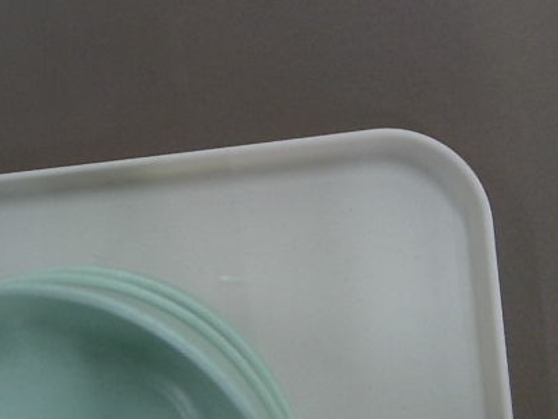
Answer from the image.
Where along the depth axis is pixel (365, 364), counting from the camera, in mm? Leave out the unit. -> 230
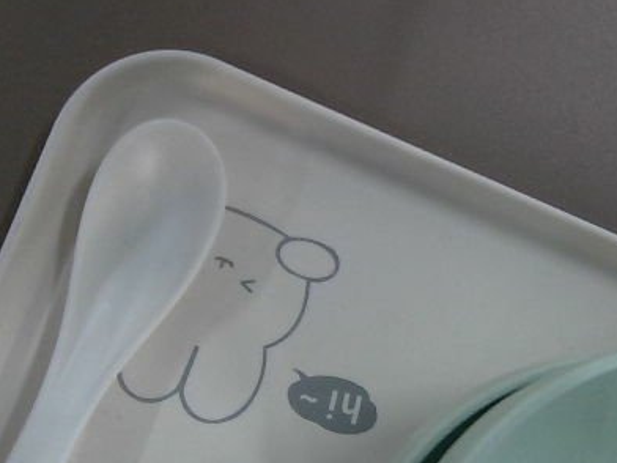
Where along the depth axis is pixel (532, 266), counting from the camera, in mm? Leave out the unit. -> 227
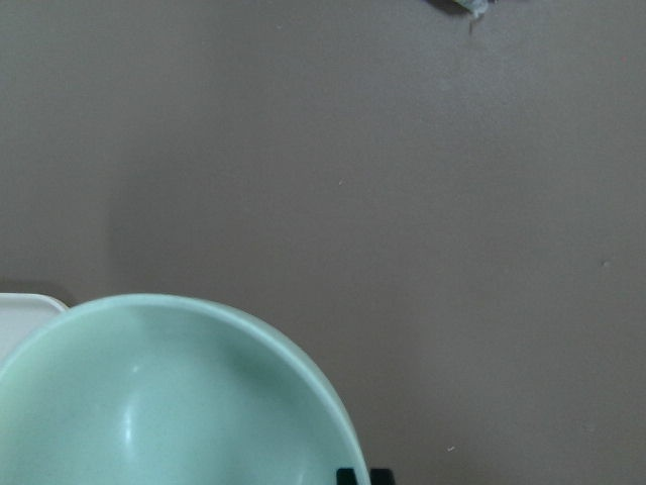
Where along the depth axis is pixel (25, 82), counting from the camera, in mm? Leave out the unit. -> 324
